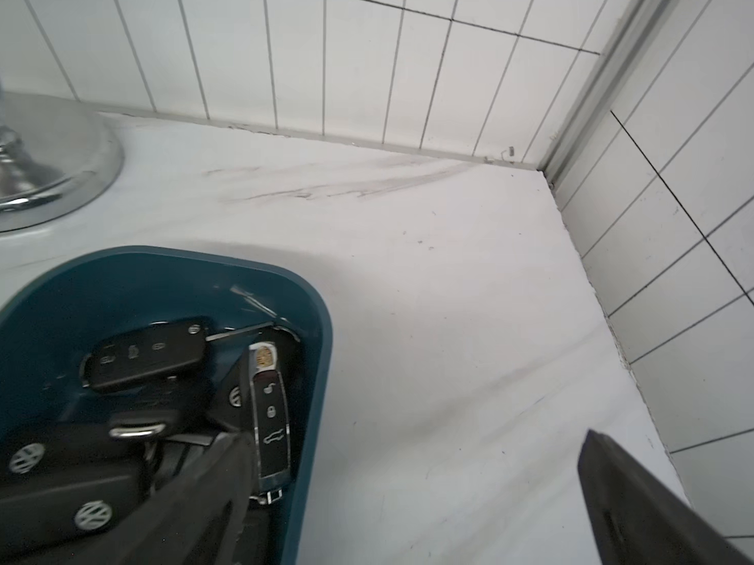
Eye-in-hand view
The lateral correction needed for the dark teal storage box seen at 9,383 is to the left.
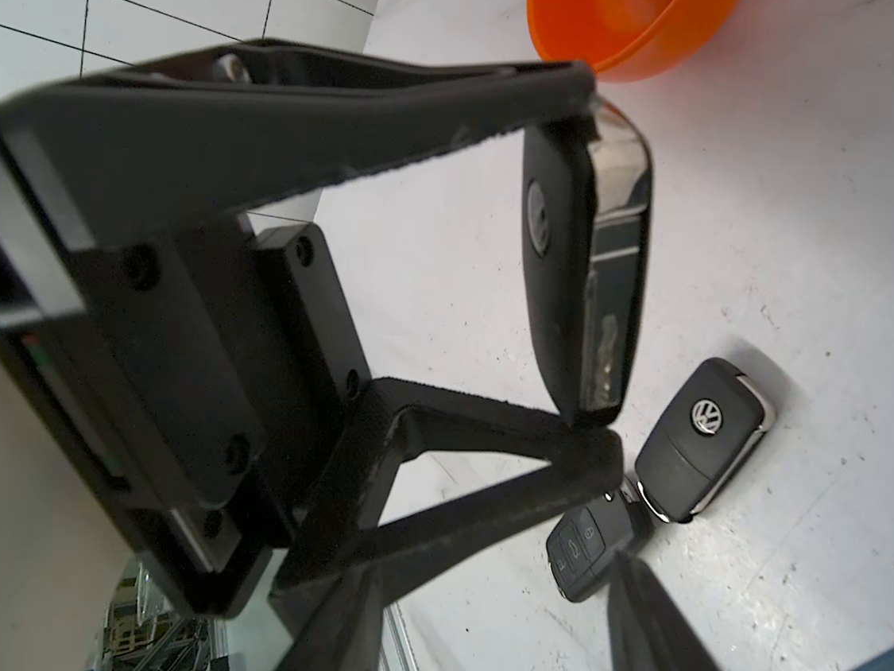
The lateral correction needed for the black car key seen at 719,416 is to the right.
